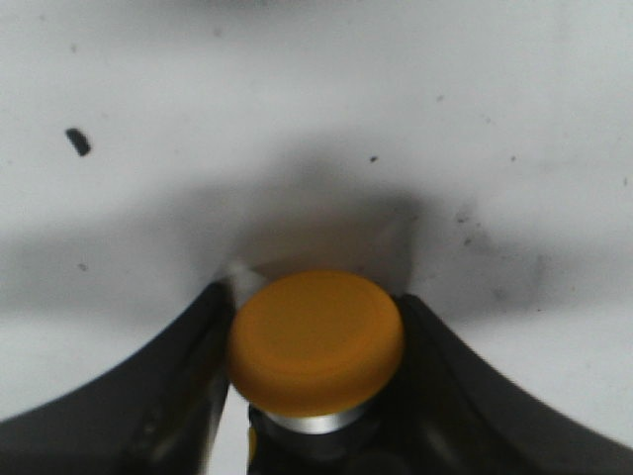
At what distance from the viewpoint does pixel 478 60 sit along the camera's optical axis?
0.094 metres

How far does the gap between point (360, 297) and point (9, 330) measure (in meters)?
0.082

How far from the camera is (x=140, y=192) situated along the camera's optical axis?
0.100 meters

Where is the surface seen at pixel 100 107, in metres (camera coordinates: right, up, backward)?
(-0.041, 0.020, -0.092)

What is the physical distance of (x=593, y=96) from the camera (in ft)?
0.327

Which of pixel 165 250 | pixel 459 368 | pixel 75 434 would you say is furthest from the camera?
pixel 165 250

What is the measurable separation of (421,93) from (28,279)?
9.3cm

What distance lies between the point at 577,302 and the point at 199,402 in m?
0.096

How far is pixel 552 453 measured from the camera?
0.209 ft

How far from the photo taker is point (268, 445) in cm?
10.2

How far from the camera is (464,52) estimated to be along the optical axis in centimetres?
9.3

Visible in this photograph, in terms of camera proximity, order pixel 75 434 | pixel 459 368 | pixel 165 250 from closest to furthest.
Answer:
1. pixel 75 434
2. pixel 459 368
3. pixel 165 250

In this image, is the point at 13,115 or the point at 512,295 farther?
the point at 512,295

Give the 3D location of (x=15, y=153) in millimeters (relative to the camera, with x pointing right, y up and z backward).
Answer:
(-58, 12, -94)

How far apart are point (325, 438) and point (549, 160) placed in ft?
0.246

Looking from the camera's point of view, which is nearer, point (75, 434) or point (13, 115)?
point (75, 434)

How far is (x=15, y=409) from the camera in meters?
0.125

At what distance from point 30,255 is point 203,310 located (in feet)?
0.129

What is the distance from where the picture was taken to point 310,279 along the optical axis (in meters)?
0.108

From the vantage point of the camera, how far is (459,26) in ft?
0.299

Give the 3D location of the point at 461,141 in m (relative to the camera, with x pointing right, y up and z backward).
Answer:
(0.030, 0.016, -0.101)

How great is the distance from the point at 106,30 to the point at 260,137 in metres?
0.033

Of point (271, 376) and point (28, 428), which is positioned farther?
point (271, 376)
